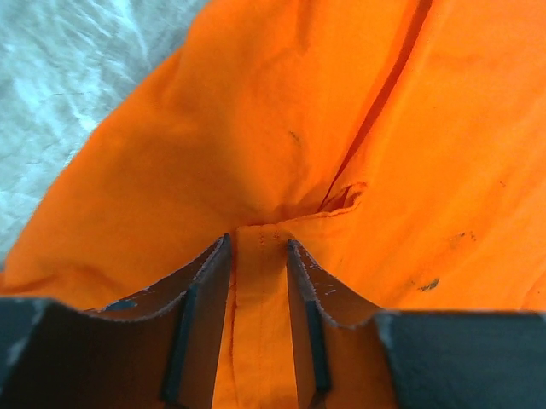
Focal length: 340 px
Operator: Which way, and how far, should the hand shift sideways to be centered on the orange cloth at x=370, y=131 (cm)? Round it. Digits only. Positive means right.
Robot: 5
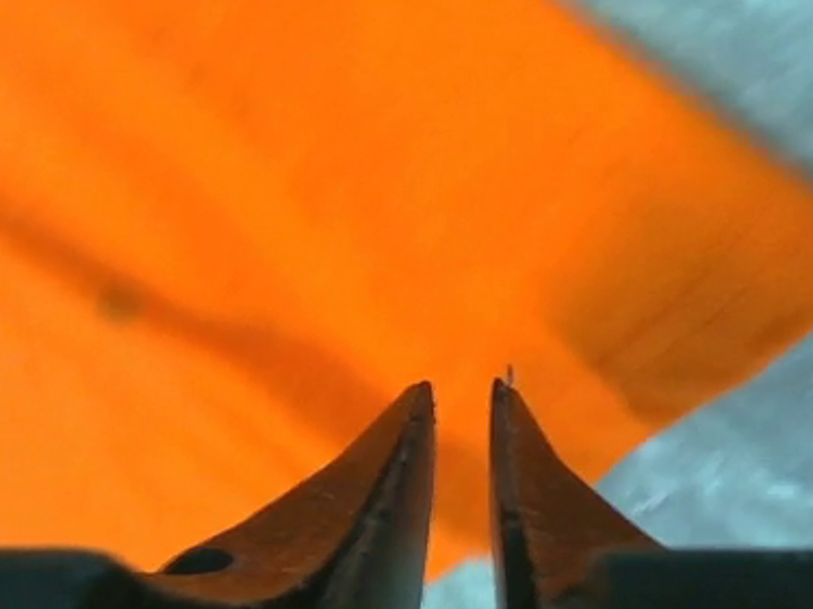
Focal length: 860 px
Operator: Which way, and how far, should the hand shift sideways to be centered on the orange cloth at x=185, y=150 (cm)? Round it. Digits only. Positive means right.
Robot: -6
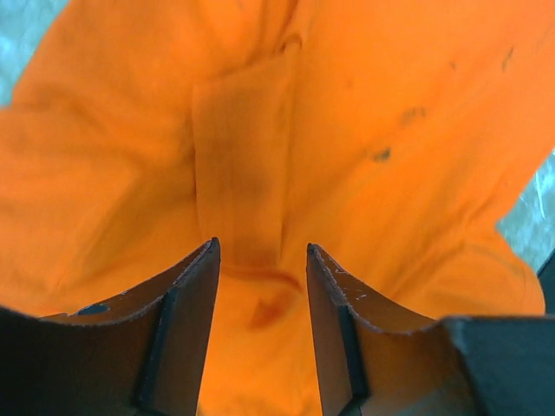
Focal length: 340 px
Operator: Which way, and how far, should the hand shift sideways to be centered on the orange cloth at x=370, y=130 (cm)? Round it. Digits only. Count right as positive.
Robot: 7
